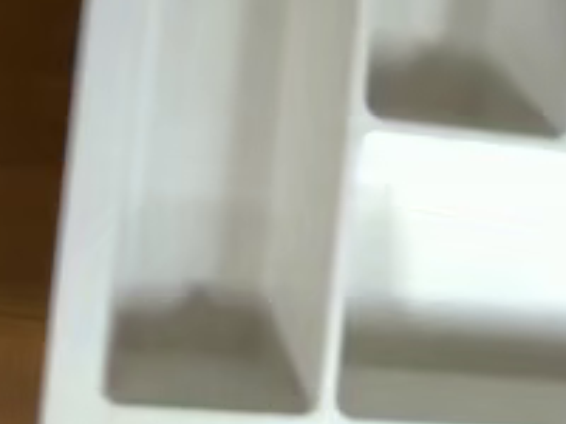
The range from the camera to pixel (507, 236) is 377 millimeters.
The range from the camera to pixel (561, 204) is 379 millimeters.
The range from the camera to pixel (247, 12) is 352 millimeters.
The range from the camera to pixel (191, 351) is 344 millimeters.
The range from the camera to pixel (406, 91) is 367 millimeters.
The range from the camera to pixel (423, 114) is 368 millimeters.
